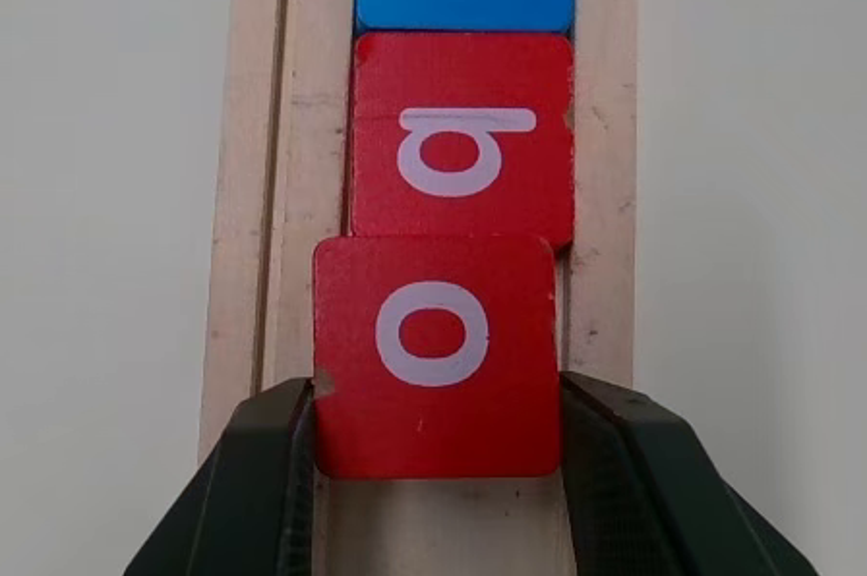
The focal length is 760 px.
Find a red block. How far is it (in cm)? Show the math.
Location: (436, 377)
Edge pixels: (314, 359), (554, 356)
Span in the image = √((554 - 314)² + (359 - 356)²) = 240 px
True span ≈ 2.9 cm
Depth = focal length × true span / span in the image = 760 × 2.9 / 240 = 9.2 cm
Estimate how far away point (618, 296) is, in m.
0.109
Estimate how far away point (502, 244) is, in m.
0.092
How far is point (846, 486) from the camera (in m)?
0.110
